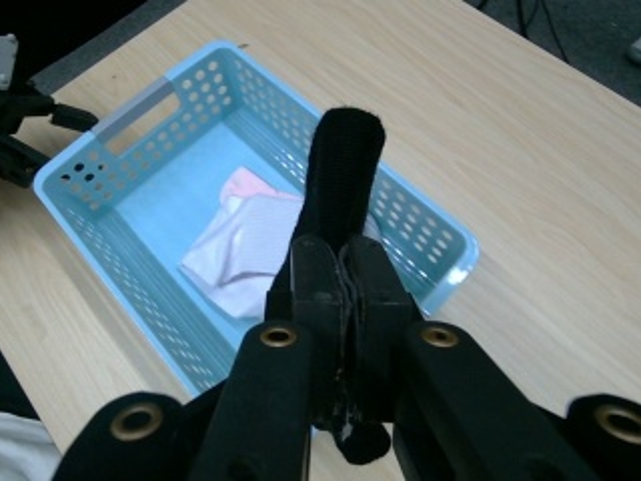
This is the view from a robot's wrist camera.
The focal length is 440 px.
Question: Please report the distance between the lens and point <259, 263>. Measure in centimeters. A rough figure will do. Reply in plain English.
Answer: From where the picture was taken, point <259, 263> is about 36 centimeters away.

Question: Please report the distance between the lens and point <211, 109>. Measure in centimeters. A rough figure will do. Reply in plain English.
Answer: From the lens, point <211, 109> is about 43 centimeters away.

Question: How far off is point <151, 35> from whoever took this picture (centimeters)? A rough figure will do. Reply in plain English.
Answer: Seen from the camera, point <151, 35> lies at a depth of 51 centimeters.

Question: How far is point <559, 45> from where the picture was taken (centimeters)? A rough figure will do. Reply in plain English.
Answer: In this image, the depth of point <559, 45> is roughly 130 centimeters.

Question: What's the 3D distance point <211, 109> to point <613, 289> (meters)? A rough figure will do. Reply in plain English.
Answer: Taking depth into account, point <211, 109> and point <613, 289> are 0.40 meters apart.

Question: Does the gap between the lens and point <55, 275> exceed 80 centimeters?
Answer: no

